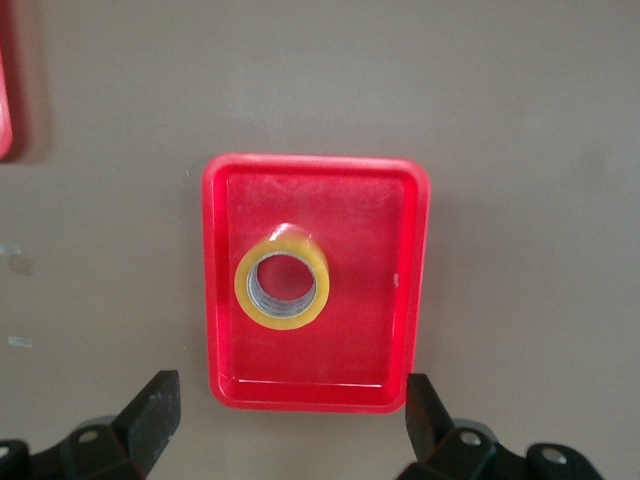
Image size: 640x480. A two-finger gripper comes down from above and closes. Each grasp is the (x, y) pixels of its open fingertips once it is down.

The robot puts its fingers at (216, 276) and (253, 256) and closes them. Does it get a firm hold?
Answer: No

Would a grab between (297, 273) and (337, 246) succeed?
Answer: Yes

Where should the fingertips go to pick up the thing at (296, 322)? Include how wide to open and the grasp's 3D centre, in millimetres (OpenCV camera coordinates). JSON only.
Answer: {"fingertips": [[233, 261], [266, 272]], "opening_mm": 43, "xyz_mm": [-89, 31, 479]}

